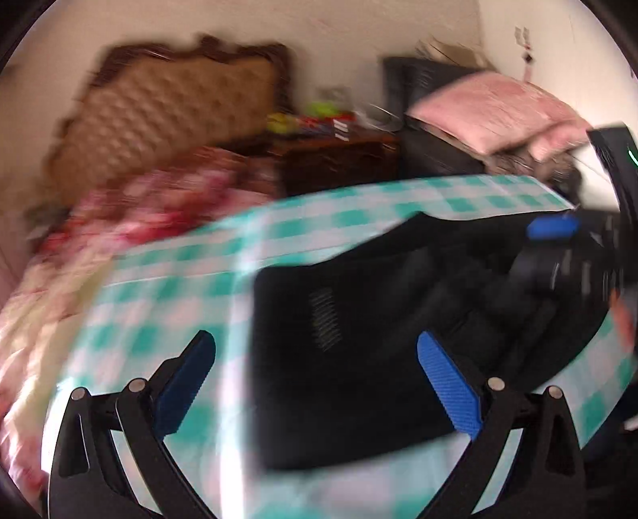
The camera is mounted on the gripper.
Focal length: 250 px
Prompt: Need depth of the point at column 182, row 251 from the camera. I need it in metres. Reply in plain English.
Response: The point at column 182, row 251 sits 0.464 metres from the camera.

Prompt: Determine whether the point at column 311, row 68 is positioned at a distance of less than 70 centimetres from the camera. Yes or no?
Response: No

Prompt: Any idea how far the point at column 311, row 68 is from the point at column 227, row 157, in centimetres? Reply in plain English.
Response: The segment joining the point at column 311, row 68 and the point at column 227, row 157 has a length of 70.7 centimetres.

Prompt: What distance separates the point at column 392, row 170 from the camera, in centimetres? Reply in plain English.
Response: The point at column 392, row 170 is at a depth of 108.1 centimetres.

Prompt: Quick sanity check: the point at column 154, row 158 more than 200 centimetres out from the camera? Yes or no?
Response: No

